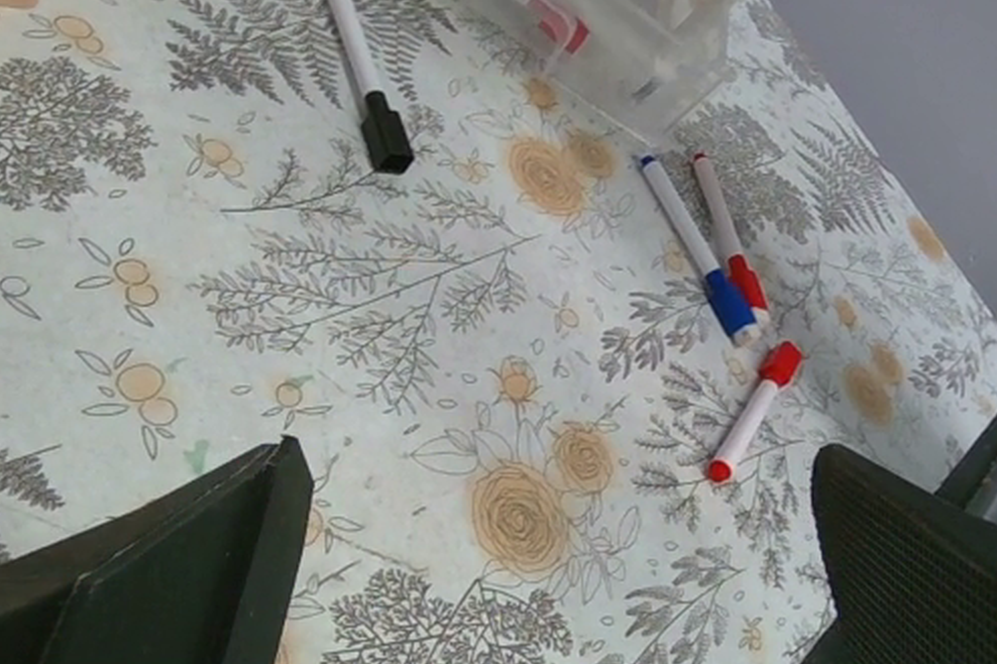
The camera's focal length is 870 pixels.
Prompt: Moving a pointer leftward across the image, is the white marker at x=382, y=124 reached after the red marker at x=780, y=366? Return JSON.
Response: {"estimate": "yes"}

Prompt: If the arm must approach the red marker at x=780, y=366 from the side without crossing over the white marker at x=382, y=124 in the image, should it come from the right or left? Return JSON.
Response: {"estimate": "right"}

